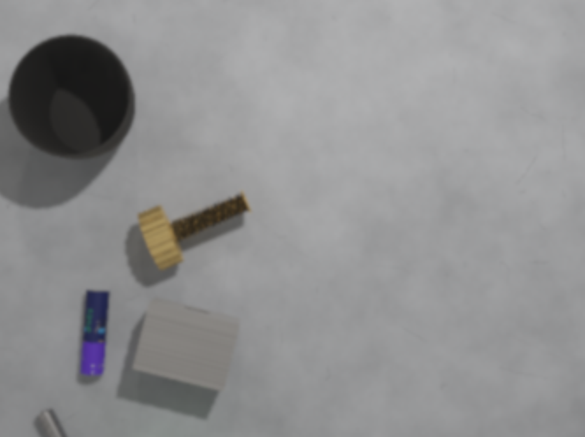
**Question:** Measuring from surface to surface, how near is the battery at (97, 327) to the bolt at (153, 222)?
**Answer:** 4.5 centimetres

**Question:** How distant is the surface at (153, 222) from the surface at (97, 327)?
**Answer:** 9.7 centimetres

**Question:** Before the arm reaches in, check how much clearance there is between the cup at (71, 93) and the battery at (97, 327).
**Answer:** 10.3 centimetres

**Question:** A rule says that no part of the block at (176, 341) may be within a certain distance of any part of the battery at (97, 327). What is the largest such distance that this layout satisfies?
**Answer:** 2.7 centimetres

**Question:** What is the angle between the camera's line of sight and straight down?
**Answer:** 4 degrees

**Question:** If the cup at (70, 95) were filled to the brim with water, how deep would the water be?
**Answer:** 8.0 centimetres

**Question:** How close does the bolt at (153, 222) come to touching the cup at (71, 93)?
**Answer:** 5.3 centimetres

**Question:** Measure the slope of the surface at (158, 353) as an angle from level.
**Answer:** 0 degrees

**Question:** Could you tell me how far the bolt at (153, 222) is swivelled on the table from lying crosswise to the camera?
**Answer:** 23 degrees

